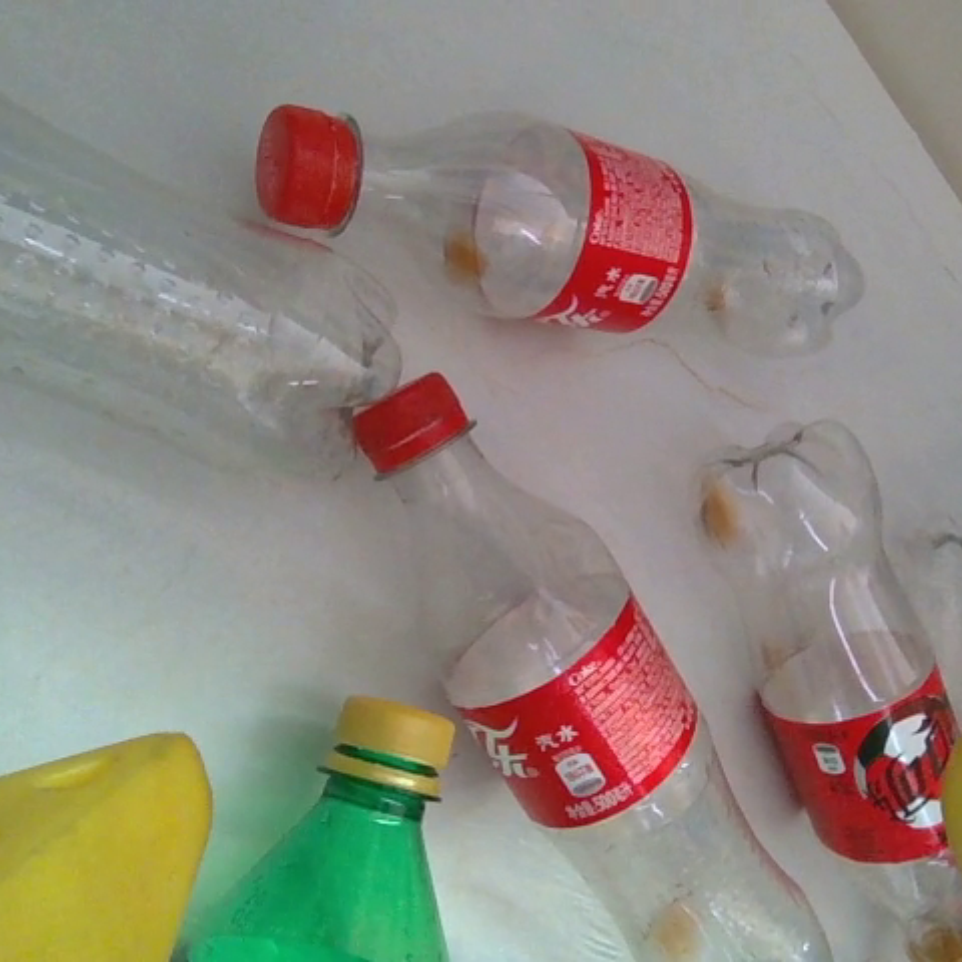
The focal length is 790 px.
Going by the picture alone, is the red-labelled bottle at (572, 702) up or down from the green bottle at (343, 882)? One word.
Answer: Up.
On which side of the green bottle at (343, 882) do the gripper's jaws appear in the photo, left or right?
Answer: Right.
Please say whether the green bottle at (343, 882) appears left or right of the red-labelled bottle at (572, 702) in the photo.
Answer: Left.
